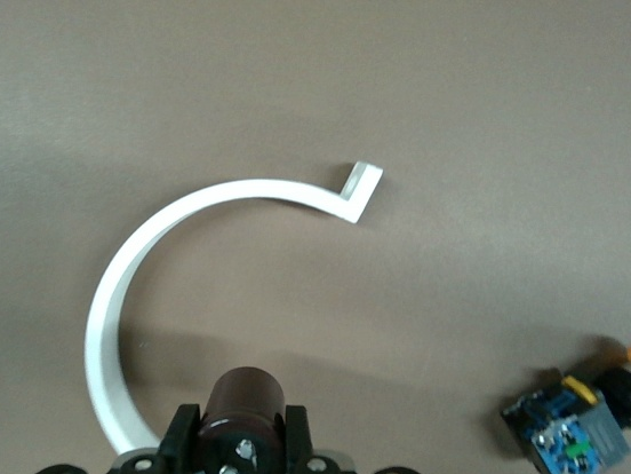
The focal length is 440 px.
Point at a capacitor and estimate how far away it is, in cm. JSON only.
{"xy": [238, 460], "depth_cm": 14.0}
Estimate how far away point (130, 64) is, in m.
0.196
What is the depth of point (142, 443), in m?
0.208
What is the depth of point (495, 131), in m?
0.204
